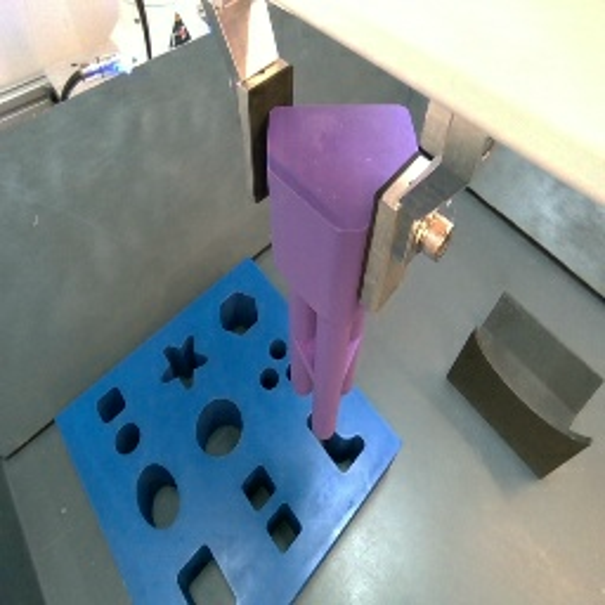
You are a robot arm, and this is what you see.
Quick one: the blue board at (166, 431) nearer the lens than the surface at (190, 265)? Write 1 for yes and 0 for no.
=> 1
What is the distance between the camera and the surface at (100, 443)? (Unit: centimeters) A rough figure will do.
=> It's 33 centimeters away.
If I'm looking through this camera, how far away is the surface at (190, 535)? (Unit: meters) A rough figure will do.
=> Approximately 0.30 meters.
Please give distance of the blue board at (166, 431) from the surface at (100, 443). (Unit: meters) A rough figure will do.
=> Somewhere around 0.06 meters.
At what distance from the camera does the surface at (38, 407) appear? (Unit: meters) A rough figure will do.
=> That's 0.38 meters.
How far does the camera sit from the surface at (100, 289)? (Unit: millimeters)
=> 395 millimeters.
